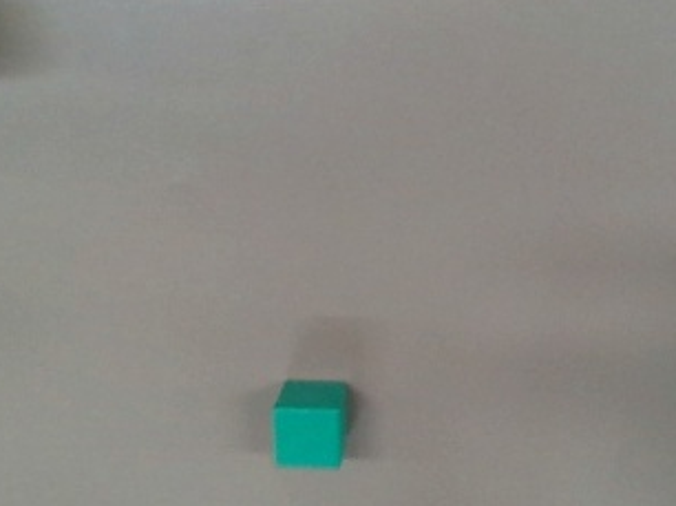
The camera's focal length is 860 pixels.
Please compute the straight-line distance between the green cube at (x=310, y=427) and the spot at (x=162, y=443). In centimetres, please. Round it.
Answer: The distance is about 15 cm.
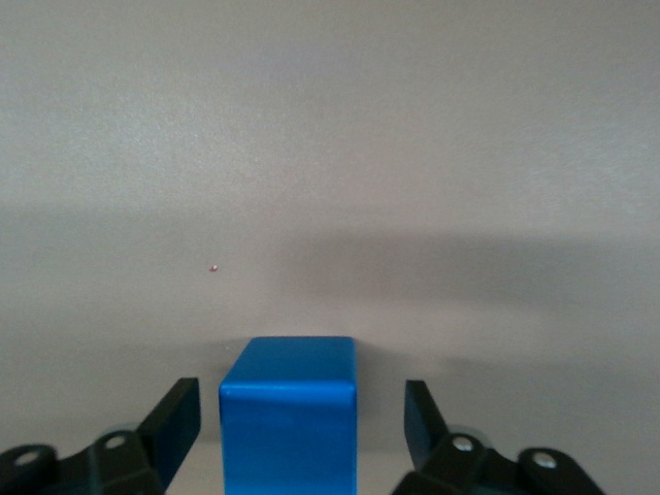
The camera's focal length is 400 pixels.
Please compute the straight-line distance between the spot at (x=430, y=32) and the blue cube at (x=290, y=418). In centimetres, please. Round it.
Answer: The distance is about 17 cm.
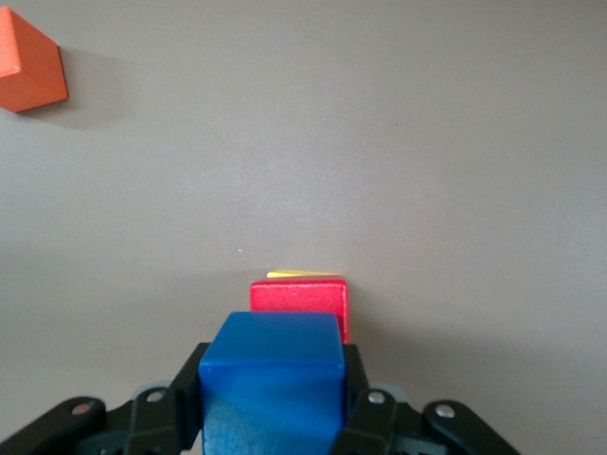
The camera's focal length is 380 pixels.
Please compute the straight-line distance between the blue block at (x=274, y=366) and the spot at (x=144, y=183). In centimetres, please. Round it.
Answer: The distance is about 22 cm.
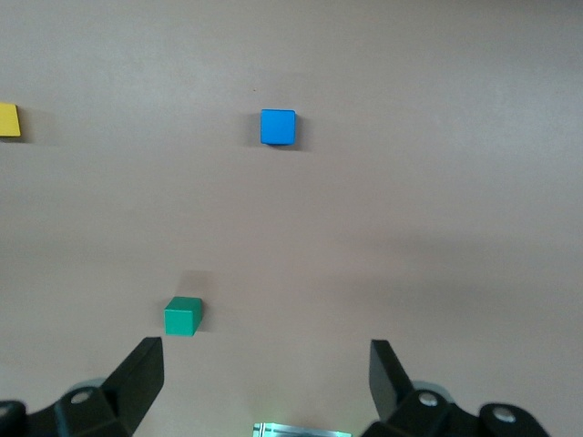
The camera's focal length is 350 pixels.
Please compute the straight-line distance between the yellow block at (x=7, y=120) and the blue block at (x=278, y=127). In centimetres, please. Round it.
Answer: The distance is about 43 cm.
